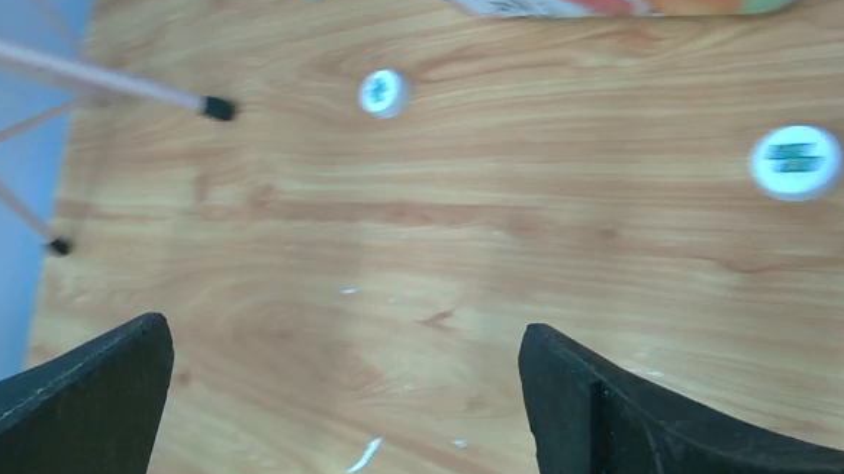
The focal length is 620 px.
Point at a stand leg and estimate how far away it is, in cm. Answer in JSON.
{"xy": [42, 228], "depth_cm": 67.9}
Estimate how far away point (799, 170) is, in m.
0.249
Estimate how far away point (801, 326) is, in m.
0.251
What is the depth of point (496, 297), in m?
0.345
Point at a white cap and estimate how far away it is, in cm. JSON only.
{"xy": [798, 163], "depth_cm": 24.9}
